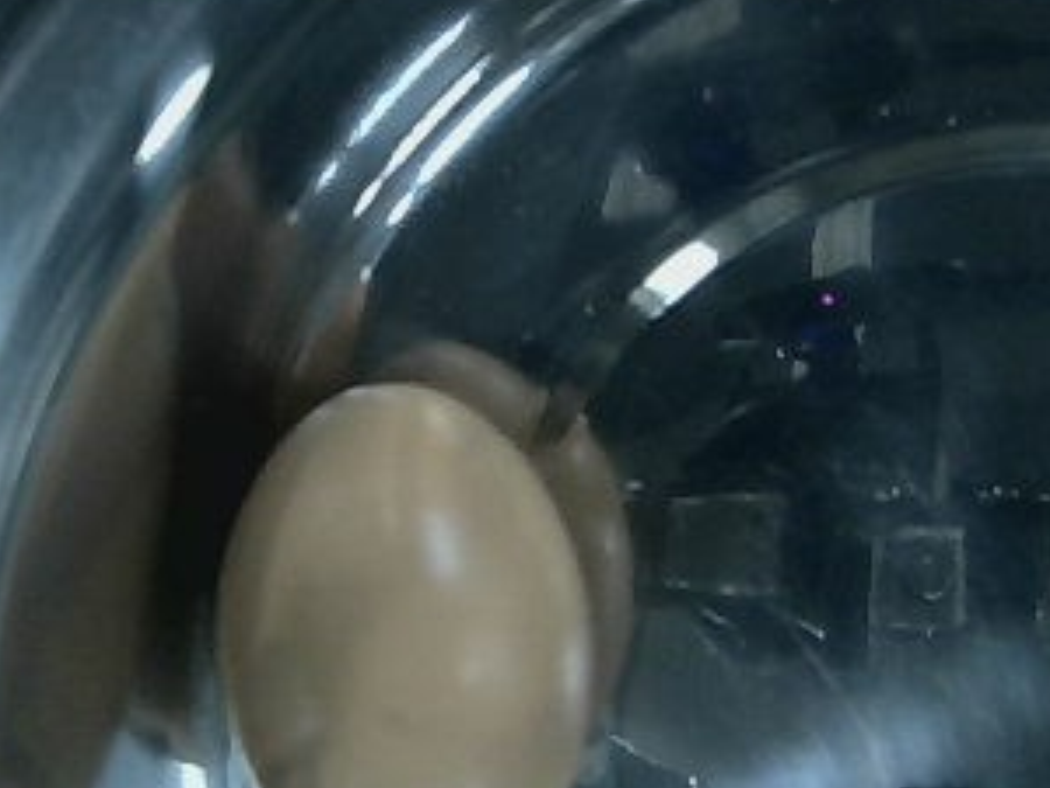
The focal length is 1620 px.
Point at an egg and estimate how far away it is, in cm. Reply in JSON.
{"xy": [404, 635], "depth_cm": 18.0}
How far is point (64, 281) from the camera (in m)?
0.137
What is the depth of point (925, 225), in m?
0.197
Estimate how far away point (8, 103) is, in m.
0.130
